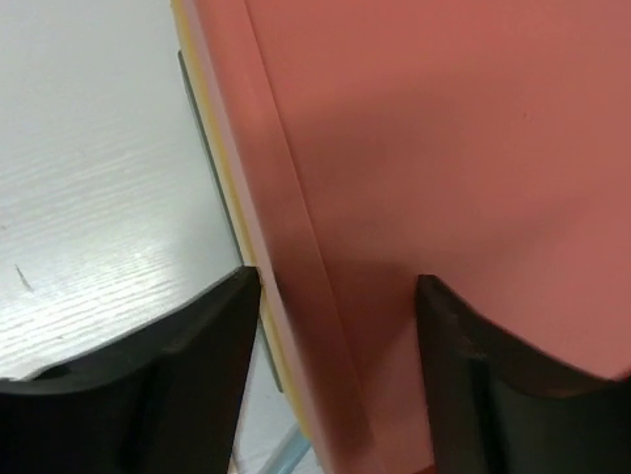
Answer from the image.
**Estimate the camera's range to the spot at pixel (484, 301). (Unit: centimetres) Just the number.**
15.5

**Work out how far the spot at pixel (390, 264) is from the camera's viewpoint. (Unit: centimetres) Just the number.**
14.8

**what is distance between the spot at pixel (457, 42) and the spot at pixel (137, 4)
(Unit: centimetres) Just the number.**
27.1

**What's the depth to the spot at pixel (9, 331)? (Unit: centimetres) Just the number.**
32.7

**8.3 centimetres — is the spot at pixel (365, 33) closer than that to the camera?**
no

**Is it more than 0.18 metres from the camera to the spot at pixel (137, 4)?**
yes

